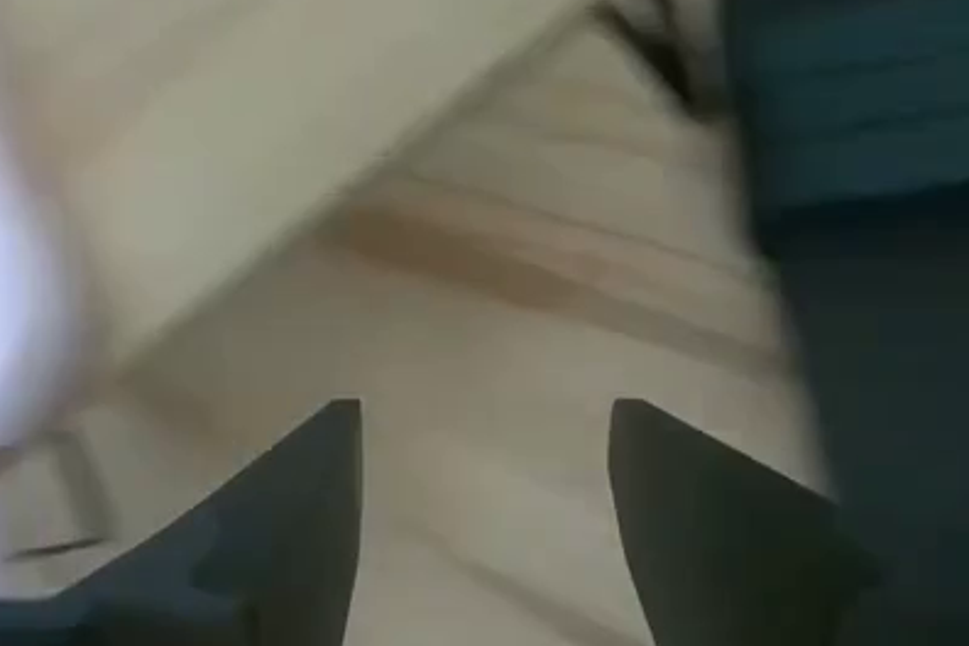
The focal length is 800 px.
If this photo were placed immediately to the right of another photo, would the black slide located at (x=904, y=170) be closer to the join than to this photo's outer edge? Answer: no
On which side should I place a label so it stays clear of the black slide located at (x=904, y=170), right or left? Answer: left
